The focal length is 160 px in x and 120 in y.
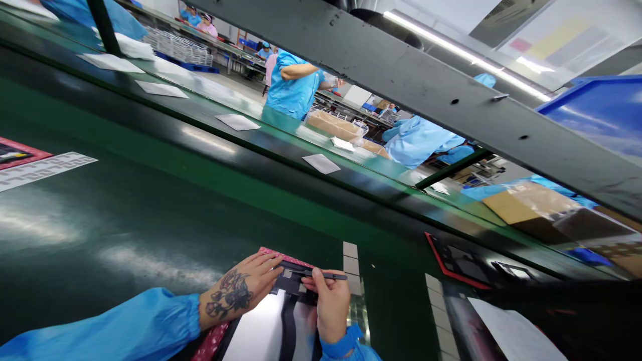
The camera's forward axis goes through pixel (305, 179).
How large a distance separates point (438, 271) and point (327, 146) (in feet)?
3.094

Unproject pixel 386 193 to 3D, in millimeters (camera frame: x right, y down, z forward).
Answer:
(551, 128, 1058)

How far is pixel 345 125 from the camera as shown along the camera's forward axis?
1579mm

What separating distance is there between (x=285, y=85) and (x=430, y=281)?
5.225 feet

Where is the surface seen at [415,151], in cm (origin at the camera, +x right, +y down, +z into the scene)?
(108.5, -36.4, 154.0)

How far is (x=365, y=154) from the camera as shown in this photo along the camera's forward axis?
1219 mm

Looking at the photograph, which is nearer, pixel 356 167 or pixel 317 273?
pixel 317 273

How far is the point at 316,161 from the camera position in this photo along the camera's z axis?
0.768 metres

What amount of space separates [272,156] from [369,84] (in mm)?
585

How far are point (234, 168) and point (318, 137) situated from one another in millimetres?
790

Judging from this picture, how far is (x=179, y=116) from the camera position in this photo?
0.647 m

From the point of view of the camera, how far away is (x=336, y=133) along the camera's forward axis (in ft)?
4.244

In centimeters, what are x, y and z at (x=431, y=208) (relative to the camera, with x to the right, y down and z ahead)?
(91.1, 28.3, 112.3)

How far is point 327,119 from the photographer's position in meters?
1.585

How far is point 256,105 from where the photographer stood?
56.45 inches

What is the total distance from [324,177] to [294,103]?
99.4cm

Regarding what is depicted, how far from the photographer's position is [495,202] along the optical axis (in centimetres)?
165.2

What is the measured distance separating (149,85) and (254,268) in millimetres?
1158

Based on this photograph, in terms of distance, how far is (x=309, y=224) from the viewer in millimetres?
455

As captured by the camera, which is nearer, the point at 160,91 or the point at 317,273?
the point at 317,273
